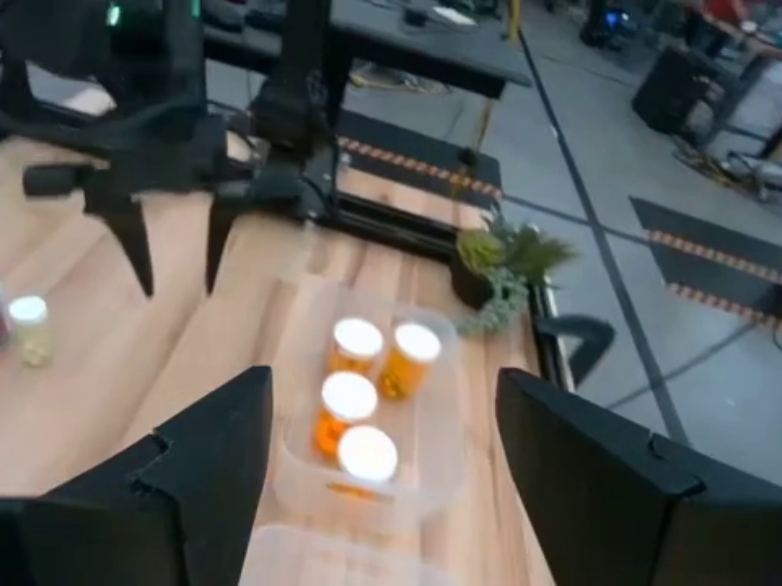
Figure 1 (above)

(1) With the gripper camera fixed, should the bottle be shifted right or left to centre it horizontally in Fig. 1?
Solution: Right
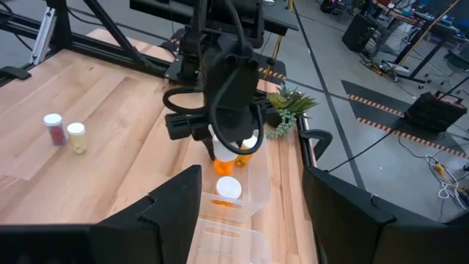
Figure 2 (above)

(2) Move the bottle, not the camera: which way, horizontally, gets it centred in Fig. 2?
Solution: Right
